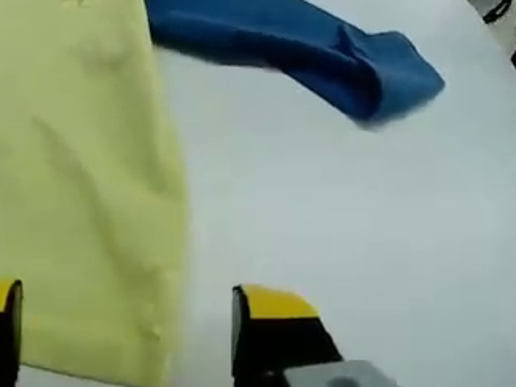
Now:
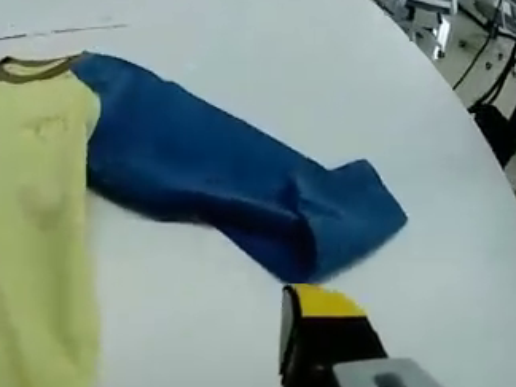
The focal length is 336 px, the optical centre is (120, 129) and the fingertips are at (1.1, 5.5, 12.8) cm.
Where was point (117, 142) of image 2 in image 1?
[172, 1]
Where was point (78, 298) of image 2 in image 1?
[160, 131]
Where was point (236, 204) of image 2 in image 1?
[300, 49]
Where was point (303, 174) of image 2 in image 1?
[351, 34]
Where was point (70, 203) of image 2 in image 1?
[134, 50]
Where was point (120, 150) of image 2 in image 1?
[177, 7]
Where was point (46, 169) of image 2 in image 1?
[100, 27]
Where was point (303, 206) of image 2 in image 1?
[361, 55]
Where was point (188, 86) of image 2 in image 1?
out of view
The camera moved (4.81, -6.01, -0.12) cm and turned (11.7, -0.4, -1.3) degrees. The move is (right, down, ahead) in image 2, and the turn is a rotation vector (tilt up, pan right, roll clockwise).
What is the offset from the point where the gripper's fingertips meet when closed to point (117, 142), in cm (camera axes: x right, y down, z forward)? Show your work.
In image 1: (172, 1)
Lens distortion: too large to triangulate
Depth ≈ 27.9 cm
Right of the camera = (x − centre x) × depth / focal length = (117 − 120) × 27.9 / 336 = -0.2 cm
Down from the camera = (y − centre y) × depth / focal length = (142 − 129) × 27.9 / 336 = 1.1 cm
From the fingertips = (right, down, depth) − fingertips = (-0.2, 1.1, 27.9) − (1.1, 5.5, 12.8) = (-1.3, -4.4, 15.1) cm
Is that point where the fingertips would close? no
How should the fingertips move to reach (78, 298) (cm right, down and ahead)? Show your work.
In image 1: (160, 131)
Lens distortion: too large to triangulate
Depth ≈ 18.1 cm
Right of the camera ≈ -2.5 cm
Down from the camera ≈ 10.1 cm
From the fingertips = (right, down, depth) − fingertips = (-2.5, 10.1, 18.1) − (1.1, 5.5, 12.8) = (-3.6, 4.6, 5.3) cm
Is that point where the fingertips would close? no
